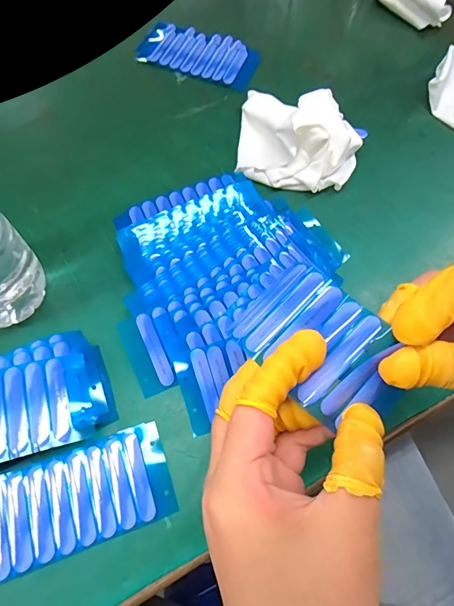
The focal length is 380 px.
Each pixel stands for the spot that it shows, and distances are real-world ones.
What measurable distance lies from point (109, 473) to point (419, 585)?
11.75 inches

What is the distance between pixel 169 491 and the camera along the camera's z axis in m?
0.235

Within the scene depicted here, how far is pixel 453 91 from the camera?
372 mm

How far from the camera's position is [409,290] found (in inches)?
7.16

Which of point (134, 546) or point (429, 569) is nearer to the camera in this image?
point (134, 546)

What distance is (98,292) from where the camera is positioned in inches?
11.40

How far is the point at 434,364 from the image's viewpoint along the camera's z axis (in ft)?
0.532

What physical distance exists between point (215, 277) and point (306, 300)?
9.5cm

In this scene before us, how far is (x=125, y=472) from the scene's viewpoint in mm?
236

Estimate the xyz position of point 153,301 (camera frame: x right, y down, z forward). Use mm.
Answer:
(-51, -1, 266)

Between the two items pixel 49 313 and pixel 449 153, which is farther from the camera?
pixel 449 153

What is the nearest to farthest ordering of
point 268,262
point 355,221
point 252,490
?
point 252,490
point 268,262
point 355,221

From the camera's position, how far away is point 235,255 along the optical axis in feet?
0.899

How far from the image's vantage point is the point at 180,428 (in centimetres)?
25.2

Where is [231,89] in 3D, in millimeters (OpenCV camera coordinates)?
(4, -213, 382)

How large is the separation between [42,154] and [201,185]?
0.151 metres

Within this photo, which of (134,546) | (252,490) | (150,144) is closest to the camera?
(252,490)

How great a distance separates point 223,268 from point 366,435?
148 millimetres

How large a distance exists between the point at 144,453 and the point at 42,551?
0.074 m

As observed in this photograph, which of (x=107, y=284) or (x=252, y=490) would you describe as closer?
(x=252, y=490)

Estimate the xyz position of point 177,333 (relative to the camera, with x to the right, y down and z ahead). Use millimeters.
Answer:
(-34, 21, 261)

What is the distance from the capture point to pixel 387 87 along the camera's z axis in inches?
15.50

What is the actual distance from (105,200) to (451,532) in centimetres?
44.3
